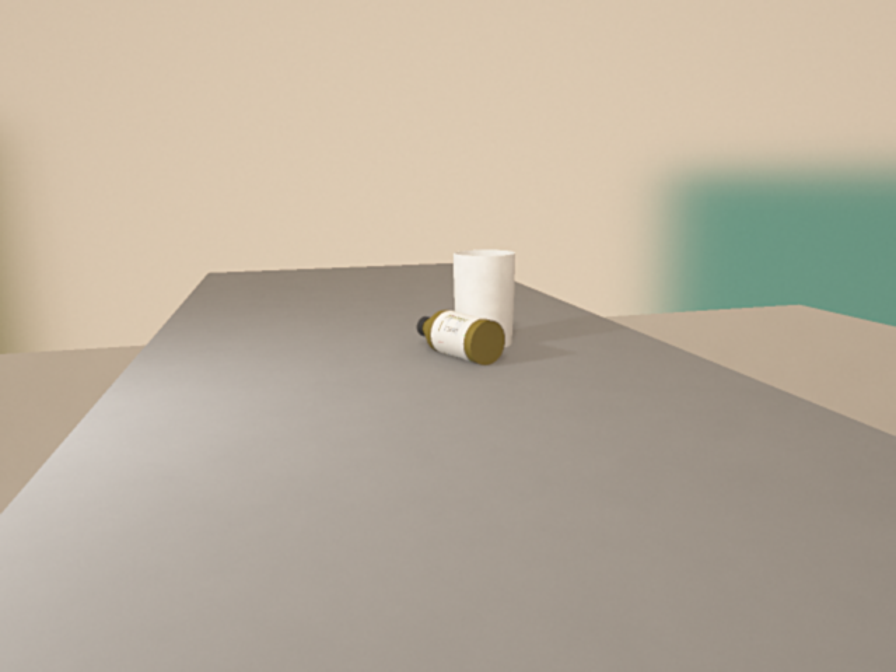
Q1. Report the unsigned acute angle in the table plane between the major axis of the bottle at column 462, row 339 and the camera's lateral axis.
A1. About 52°.

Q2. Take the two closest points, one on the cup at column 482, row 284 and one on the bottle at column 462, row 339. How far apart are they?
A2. About 7 millimetres.

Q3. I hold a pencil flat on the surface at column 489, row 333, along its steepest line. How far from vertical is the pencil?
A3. About 0°.

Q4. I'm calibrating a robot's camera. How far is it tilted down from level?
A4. About 13°.

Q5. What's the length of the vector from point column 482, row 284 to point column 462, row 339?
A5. About 109 millimetres.

